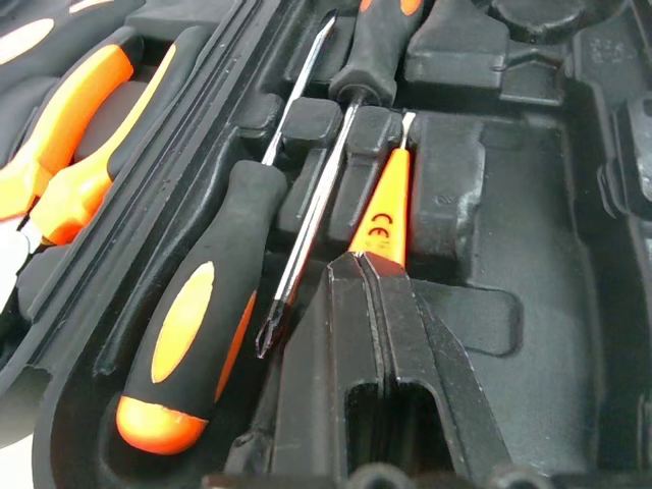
- Distance from camera: which is greater, the surface at (533, 366) or the surface at (390, 38)?
- The surface at (390, 38).
- How far apart are the small all-orange screwdriver at (381, 218) and the surface at (330, 70) in real space, point to point?
- 7.5 cm.
- checking depth order, the small all-orange screwdriver at (381, 218) or the surface at (330, 70) nearer the camera?
- The small all-orange screwdriver at (381, 218).
